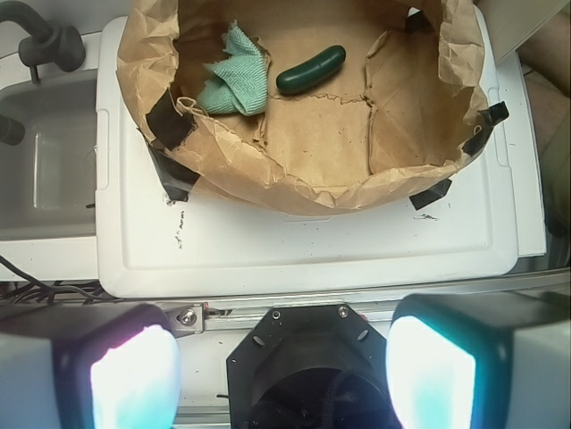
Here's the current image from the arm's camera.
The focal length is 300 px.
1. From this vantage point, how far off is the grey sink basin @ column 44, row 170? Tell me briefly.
The distance between the lens and the grey sink basin @ column 44, row 170 is 11.8 in.
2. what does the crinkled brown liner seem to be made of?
it seems to be made of brown paper.
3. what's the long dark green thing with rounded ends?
it looks like a cucumber or zucchini, possibly a toy one.
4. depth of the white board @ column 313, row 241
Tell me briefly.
The depth of the white board @ column 313, row 241 is 11.1 in.
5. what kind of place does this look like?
a kitchen-like setup with a sink
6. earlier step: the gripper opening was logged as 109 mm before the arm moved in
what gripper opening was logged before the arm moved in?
the gripper opening was logged as 109 mm.
